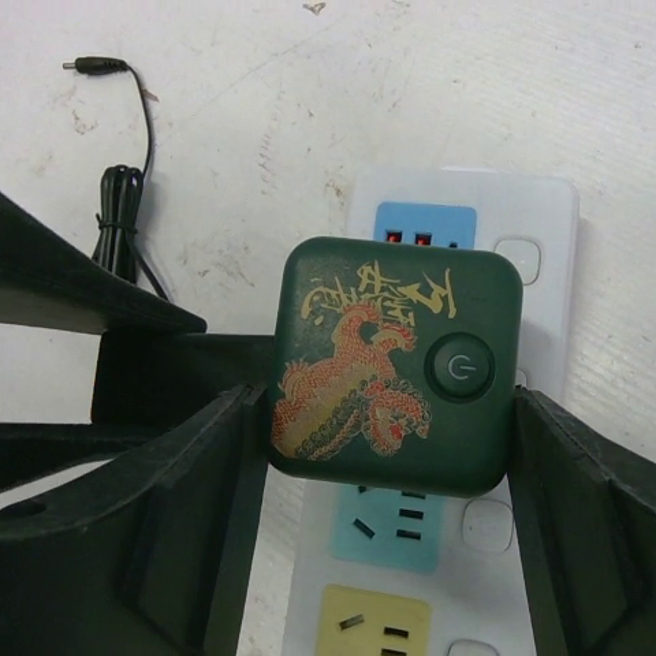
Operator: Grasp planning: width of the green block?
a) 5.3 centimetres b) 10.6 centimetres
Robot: a
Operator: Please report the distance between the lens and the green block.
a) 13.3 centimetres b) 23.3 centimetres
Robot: a
